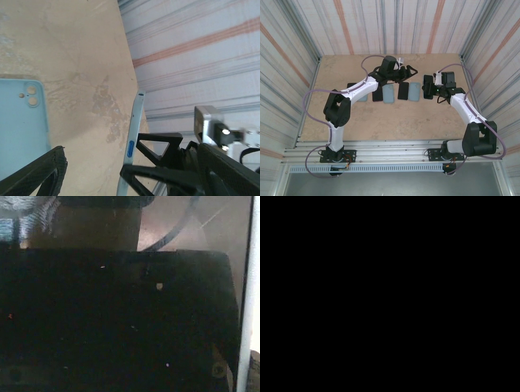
### How far is the spot at x=8, y=258 from me, looking through this camera?
~7.5 cm

### Tell me the distance from the camera to the spot at x=253, y=372.
~8.6 cm

### From where this photo was taken, how far away is the dark screen located at x=87, y=207?
~7.4 cm

### Please tell me the depth of the spot at x=200, y=294 as seen from the camera.
~8.3 cm

### distance the dark screen located at x=87, y=207 and the spot at x=200, y=294
~3.0 cm

### Guess how far the spot at x=126, y=213 is from the lens.
~7.5 cm

### Estimate depth: the spot at x=81, y=357.
~8.5 cm

